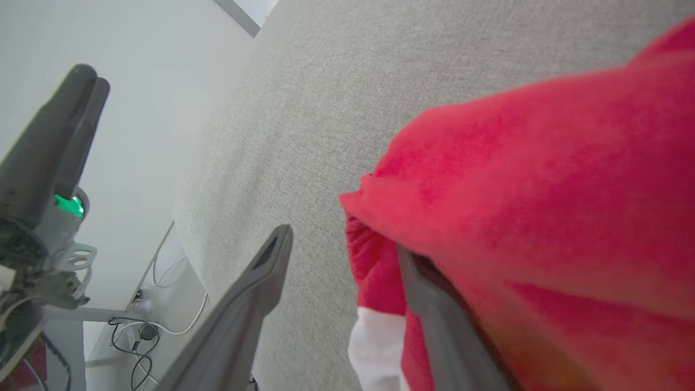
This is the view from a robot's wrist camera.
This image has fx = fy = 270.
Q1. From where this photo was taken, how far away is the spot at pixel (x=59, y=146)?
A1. 11.9 centimetres

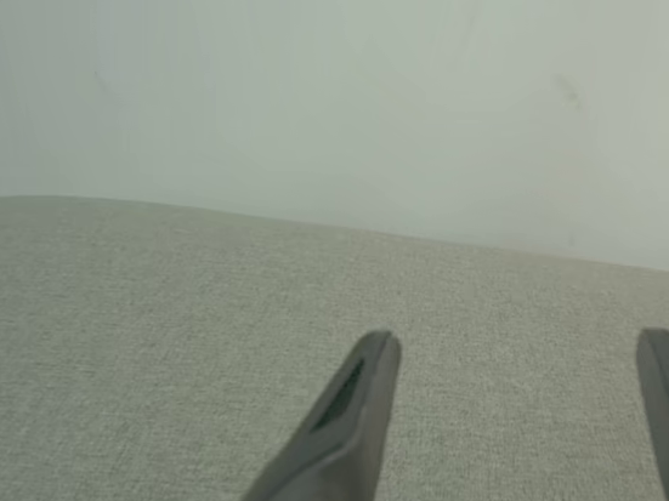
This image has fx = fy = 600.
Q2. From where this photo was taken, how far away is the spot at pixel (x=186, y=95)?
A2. 61.1 centimetres

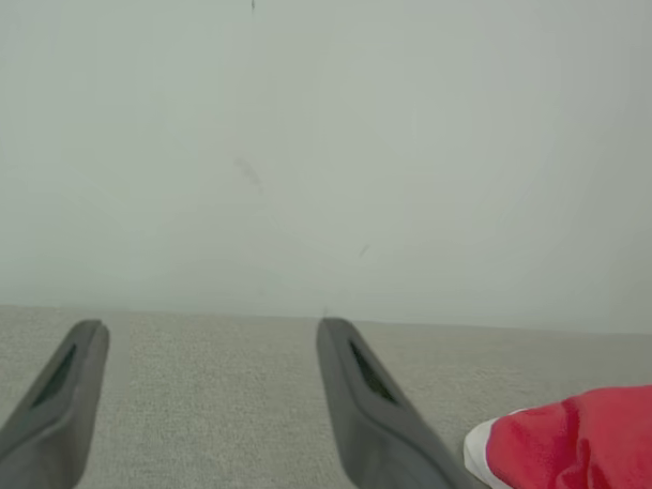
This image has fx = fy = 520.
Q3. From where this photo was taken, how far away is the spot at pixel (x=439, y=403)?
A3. 36.6 centimetres

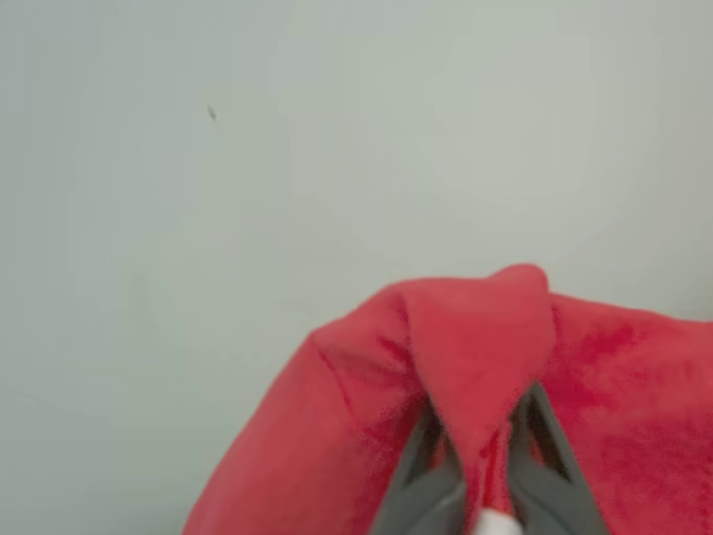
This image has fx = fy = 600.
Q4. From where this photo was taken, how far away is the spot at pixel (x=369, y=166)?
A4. 49.4 centimetres

